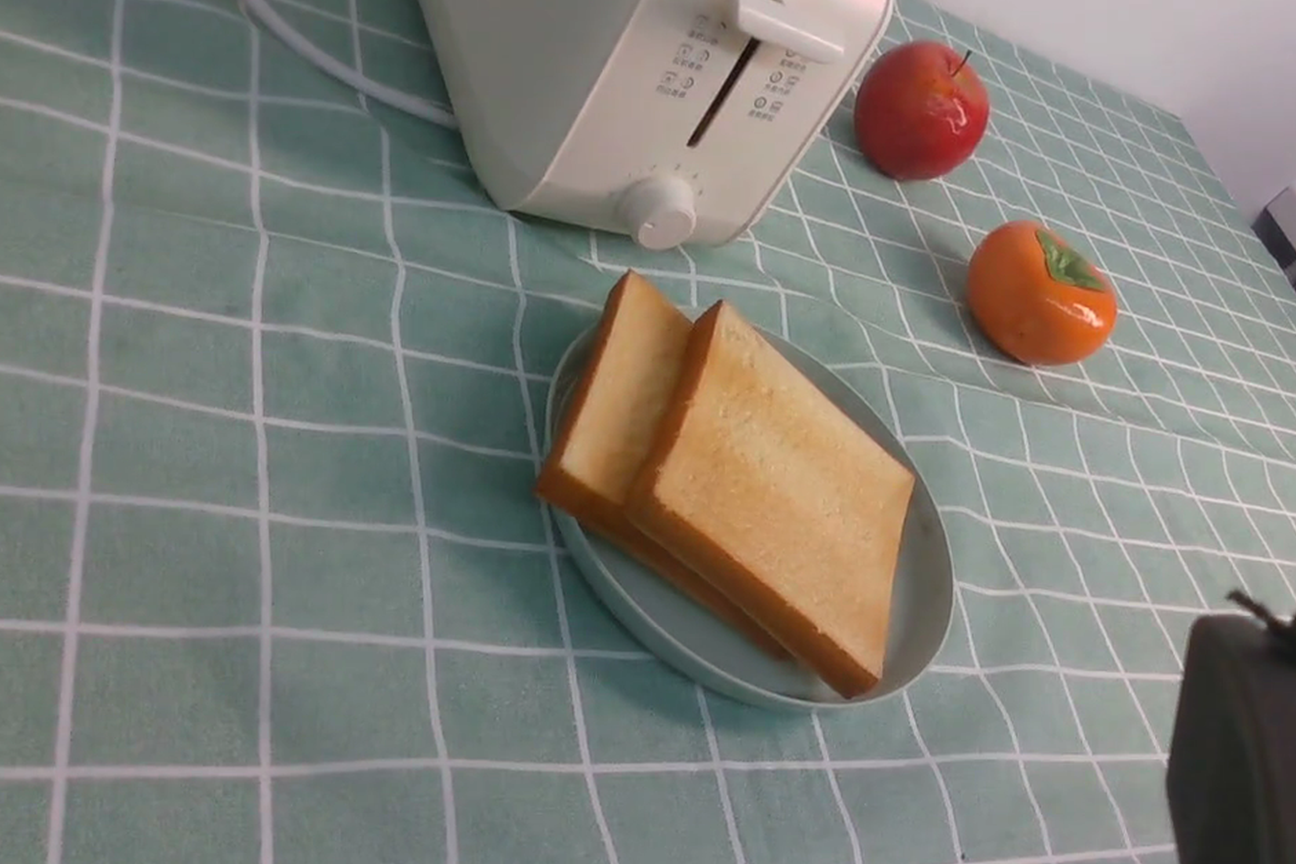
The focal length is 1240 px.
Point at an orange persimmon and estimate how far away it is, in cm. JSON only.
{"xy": [1043, 299], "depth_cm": 67.6}
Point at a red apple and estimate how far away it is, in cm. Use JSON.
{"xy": [920, 99], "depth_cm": 71.8}
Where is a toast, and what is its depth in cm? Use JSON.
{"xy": [767, 492], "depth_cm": 45.3}
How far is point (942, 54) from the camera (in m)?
0.736
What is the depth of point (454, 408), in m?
0.439
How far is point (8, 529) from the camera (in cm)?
32.4
